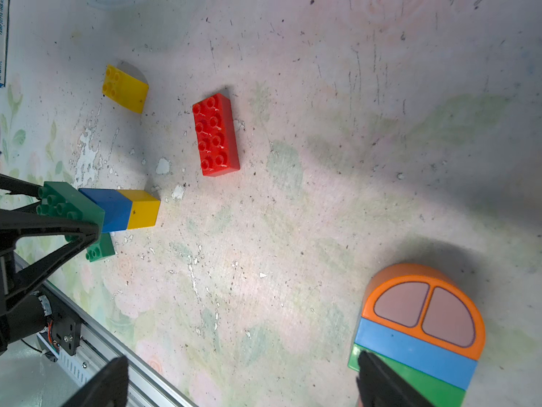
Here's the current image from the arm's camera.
1. Is the green brick near (x=102, y=250) within a radius of 8.9 inches around the gripper fingertips? Write 1 for yes and 0 for no.
0
2. How far must I push the gripper forward so the fingertips line up with the blue brick near (x=109, y=198) (inches)?
6.5 inches
3. The blue brick near (x=109, y=198) - right of the hand or not? Write 1 for yes and 0 for no.
0
